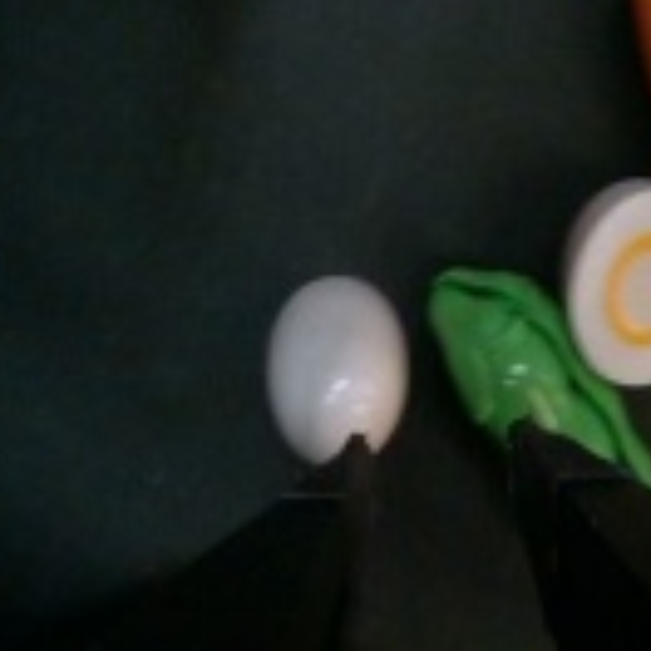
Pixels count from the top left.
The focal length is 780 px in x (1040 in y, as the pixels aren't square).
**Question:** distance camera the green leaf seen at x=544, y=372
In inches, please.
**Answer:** 8 in from the camera.

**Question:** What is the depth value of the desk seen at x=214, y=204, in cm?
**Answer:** About 21 cm from the camera.

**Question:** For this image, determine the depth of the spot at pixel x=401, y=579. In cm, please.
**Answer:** Roughly 24 cm.

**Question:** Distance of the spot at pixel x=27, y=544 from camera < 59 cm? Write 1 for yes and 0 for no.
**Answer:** 1

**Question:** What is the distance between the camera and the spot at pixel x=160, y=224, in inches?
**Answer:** About 8 in.

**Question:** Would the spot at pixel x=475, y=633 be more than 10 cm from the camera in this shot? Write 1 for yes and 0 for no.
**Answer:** 1

